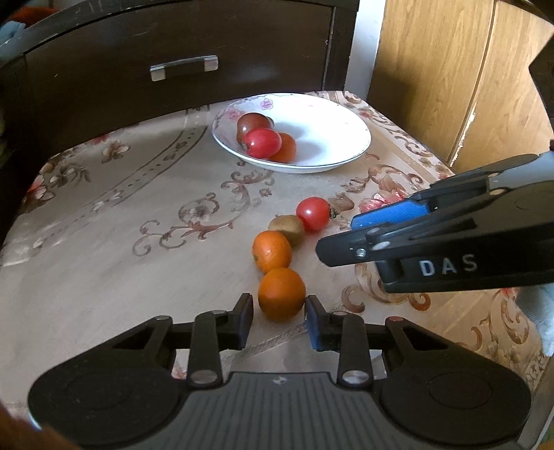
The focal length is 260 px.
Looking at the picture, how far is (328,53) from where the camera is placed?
0.336 meters

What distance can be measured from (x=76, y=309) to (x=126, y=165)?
185 millimetres

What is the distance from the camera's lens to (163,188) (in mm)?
244

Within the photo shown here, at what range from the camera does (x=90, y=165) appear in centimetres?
26.1

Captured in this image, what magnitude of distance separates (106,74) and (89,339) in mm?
317

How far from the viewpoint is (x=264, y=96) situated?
0.325 m

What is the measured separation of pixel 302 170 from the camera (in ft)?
0.790

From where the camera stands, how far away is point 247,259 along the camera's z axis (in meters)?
0.201

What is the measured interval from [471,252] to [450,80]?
80.4 centimetres

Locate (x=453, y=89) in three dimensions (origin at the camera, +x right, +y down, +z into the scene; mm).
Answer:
(516, -445, 532)

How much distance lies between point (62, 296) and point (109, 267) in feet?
0.177

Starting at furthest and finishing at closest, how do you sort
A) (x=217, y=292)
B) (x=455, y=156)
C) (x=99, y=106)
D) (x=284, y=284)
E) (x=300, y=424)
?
(x=455, y=156)
(x=99, y=106)
(x=217, y=292)
(x=284, y=284)
(x=300, y=424)

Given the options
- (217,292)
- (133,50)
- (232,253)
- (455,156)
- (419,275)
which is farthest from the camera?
(455,156)

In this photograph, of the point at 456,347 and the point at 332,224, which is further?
the point at 332,224

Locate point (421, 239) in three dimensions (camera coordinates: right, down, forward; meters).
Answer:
(0.047, 0.000, 0.076)

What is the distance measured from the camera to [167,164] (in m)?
0.269

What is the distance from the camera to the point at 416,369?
5.7 centimetres

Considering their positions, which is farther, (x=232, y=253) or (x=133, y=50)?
(x=133, y=50)

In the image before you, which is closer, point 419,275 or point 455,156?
point 419,275

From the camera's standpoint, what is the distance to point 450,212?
87 millimetres

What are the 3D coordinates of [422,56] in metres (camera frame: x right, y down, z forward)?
(0.460, -0.587, 0.570)

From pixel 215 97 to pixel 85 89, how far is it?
0.643 ft

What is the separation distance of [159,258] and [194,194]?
0.256 feet
